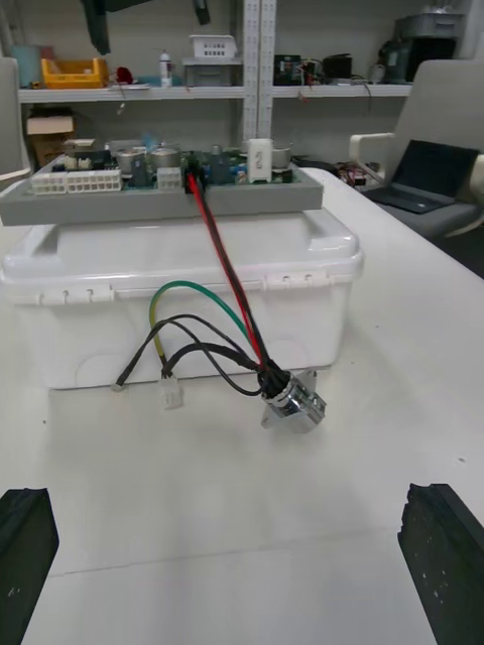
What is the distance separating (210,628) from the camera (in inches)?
6.95

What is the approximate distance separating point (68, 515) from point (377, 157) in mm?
2082

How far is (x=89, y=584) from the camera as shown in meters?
0.192

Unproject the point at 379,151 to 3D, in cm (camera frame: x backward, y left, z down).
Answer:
(-187.4, -67.2, -80.9)

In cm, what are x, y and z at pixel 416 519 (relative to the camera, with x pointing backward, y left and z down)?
(-9.9, -4.5, 5.0)

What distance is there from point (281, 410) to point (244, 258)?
0.342 ft

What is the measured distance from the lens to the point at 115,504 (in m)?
0.228

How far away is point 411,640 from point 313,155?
10.530 ft

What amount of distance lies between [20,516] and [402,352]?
0.337 m

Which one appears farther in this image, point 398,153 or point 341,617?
point 398,153

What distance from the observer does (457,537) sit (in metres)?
0.084

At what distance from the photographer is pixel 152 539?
211 mm

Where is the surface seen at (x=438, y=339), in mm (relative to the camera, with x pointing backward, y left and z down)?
(-376, -190, 17)

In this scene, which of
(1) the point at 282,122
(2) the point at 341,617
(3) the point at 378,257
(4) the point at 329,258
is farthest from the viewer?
(1) the point at 282,122

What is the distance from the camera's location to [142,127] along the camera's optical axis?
2669 mm

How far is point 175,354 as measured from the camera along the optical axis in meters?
0.300

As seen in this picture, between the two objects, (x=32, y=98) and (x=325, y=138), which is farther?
(x=325, y=138)

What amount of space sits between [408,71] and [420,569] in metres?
3.119

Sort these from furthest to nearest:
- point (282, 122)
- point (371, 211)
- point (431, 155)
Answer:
point (282, 122)
point (431, 155)
point (371, 211)

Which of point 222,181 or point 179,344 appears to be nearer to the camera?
point 222,181

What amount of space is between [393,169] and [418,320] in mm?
1633

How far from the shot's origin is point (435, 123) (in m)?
1.605

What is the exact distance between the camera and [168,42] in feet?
8.087
